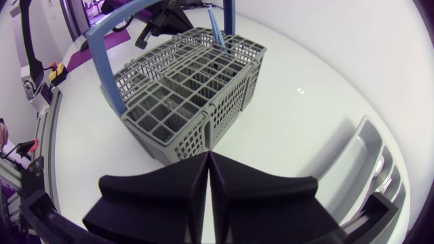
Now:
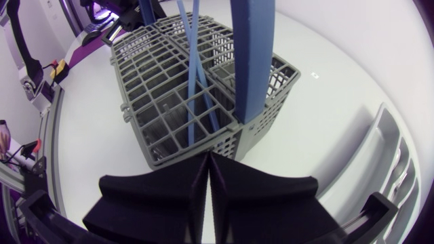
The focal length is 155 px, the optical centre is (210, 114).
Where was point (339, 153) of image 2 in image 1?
[321, 161]
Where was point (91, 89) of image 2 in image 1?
[90, 93]
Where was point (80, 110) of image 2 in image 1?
[78, 112]
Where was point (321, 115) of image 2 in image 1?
[304, 127]
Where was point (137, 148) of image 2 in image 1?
[134, 151]
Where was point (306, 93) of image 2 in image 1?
[292, 106]
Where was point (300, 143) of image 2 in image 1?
[284, 151]
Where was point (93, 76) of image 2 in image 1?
[92, 80]
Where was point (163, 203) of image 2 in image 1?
on the gripper
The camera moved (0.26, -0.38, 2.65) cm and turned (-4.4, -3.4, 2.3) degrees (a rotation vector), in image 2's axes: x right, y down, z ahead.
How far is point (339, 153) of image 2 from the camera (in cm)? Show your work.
Match in image 1: (321, 161)
Lens distortion: too large to triangulate
Depth by eye ≈ 18.6 cm
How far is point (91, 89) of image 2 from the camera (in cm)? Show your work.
Match in image 1: (90, 93)
Lens distortion: too large to triangulate
Depth by eye ≈ 32.1 cm
